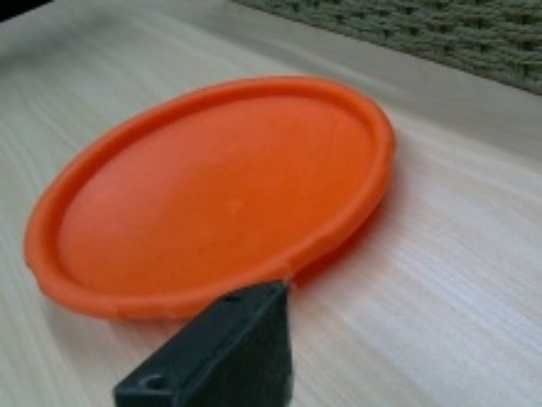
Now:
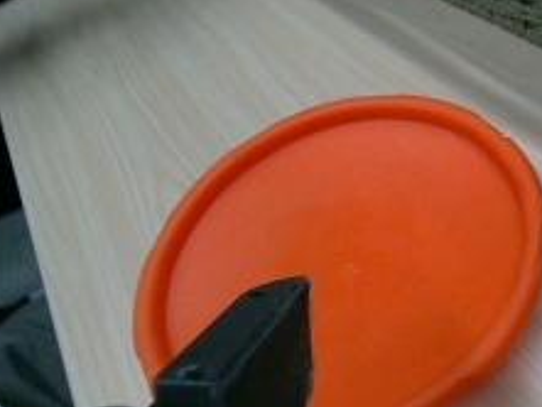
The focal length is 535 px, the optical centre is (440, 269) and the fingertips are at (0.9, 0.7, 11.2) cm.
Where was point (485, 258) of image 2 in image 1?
[346, 178]
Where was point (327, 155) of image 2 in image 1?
[213, 127]
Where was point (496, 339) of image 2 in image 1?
[347, 211]
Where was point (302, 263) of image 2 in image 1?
[191, 205]
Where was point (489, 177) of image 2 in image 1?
[351, 128]
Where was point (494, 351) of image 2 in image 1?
[346, 220]
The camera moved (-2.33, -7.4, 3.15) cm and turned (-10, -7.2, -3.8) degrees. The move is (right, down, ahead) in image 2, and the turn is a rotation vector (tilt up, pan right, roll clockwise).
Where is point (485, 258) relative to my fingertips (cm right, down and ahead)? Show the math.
Same point in image 1: (346, 178)
Lens distortion: small
Corrected for the turn = (346, 178) rotated by (10, 7.2, 3.8) degrees = (421, 76)
Parallax in y = 76 - 258 = -182 px
Pixels from centre = 76 - 269 = -193 px
Depth = (focal length * move down - pixels from centre * move ahead) / parallax = (535 * (-7.4) - (-193) * 3.15) / (-182) = (-3959 - (-607.95)) / (-182) = -3351.05 / (-182) = 18.4 cm
Right of the camera = (x - centre x) * depth / focal length = (485 - 440) * 18.4 / 535 = 1.5 cm
Down from the camera = (y - centre y) * depth / focal length = (258 - 269) * 18.4 / 535 = -0.4 cm
From the fingertips = (right, down, depth) - fingertips = (1.5, -0.4, 18.4) - (0.9, 0.7, 11.2) = (0.6, -1.1, 7.2) cm
Between the fingers? no
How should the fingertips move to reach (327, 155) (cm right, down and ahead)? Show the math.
Same point in image 1: (213, 127)
Lens distortion: small
Corrected for the turn = (213, 127) rotated by (10, 7.2, 3.8) degrees = (290, 17)
Parallax in y = 17 - 155 = -138 px
Pixels from centre = 17 - 269 = -252 px
Depth = (focal length * move down - pixels from centre * move ahead) / parallax = (535 * (-7.4) - (-252) * 3.15) / (-138) = (-3959 - (-793.8)) / (-138) = -3165.2 / (-138) = 22.9 cm
Right of the camera = (x - centre x) * depth / focal length = (327 - 440) * 22.9 / 535 = -4.8 cm
Down from the camera = (y - centre y) * depth / focal length = (155 - 269) * 22.9 / 535 = -4.9 cm
From the fingertips = (right, down, depth) - fingertips = (-4.8, -4.9, 22.9) - (0.9, 0.7, 11.2) = (-5.7, -5.6, 11.7) cm
Between the fingers? no
